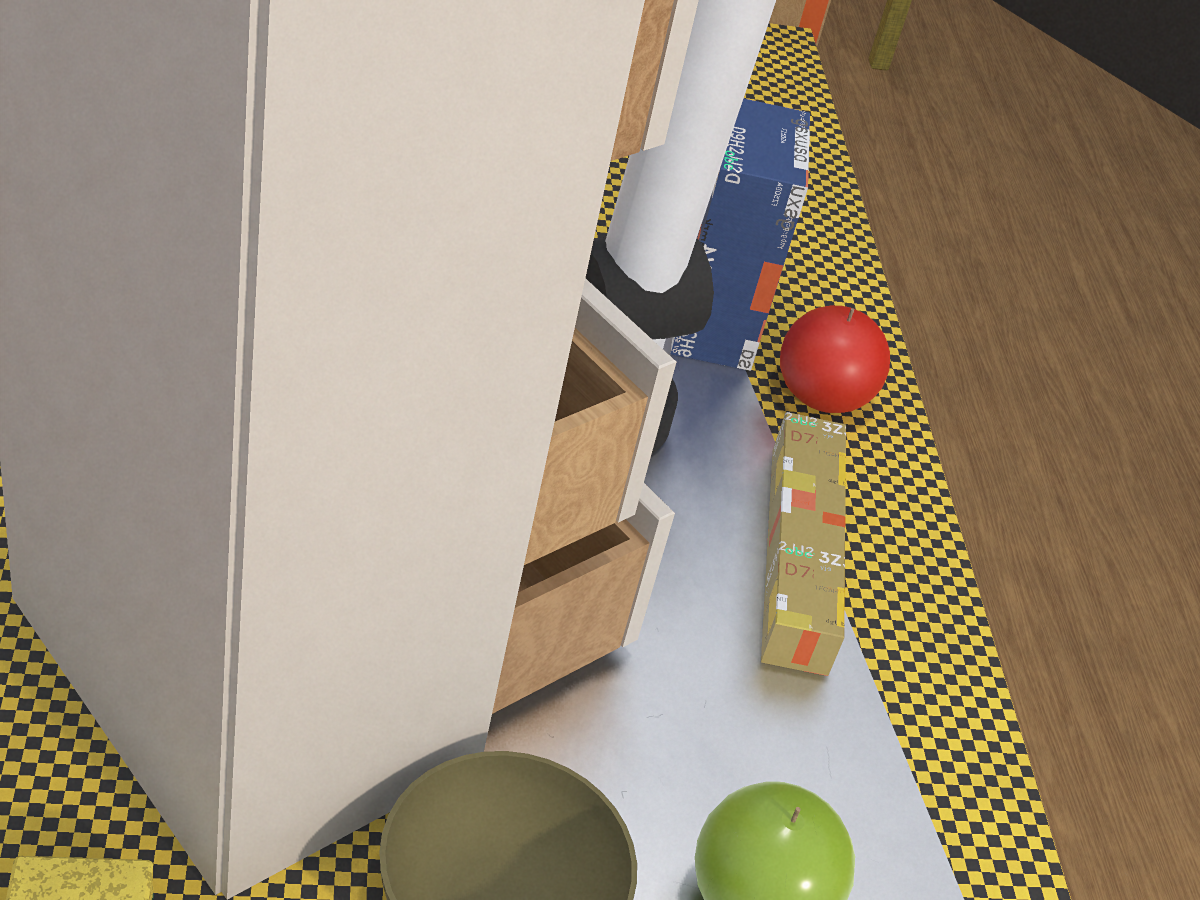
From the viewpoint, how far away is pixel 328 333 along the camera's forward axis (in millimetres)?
638

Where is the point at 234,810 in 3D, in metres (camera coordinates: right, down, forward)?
(-0.176, 0.174, 0.816)

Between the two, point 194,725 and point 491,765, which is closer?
point 194,725

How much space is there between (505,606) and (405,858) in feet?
0.48

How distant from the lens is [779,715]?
1020mm

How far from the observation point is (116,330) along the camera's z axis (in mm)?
708

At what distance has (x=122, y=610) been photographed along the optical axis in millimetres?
829

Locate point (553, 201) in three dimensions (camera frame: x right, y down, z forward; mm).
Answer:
(-19, -99, 675)

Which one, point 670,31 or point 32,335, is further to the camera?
point 32,335

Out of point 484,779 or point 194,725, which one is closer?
point 194,725

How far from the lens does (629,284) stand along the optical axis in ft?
3.50

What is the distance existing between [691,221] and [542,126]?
1.325ft

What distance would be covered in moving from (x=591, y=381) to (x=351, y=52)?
0.34 metres

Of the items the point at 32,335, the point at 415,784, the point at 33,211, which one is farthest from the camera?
the point at 415,784

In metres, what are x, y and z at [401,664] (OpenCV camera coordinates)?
(-0.097, 0.105, 0.830)

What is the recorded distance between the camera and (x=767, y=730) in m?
1.01

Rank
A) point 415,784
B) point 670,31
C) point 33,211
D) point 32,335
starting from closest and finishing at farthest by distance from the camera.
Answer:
1. point 670,31
2. point 33,211
3. point 32,335
4. point 415,784

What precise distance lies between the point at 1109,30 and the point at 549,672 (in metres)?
2.83

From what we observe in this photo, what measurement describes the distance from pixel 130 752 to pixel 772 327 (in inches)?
23.83

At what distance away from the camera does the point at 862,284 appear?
1358 millimetres

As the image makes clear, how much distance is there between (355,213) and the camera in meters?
0.61

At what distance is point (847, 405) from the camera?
120.3 cm

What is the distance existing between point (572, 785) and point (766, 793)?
0.345 ft
